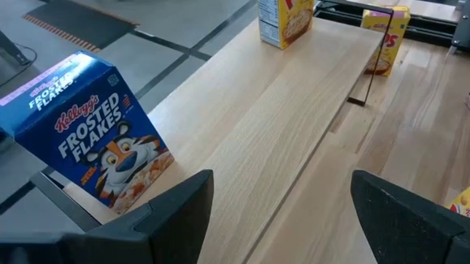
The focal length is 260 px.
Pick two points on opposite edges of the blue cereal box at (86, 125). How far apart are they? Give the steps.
True size ≈ 12.2 cm
Opposite edges: (36, 77), (149, 185)
Size in pixels = √((149 - 36)² + (185 - 77)²) = 156 px
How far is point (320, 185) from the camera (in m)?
0.400
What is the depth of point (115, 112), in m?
0.194
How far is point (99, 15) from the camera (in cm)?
271.6
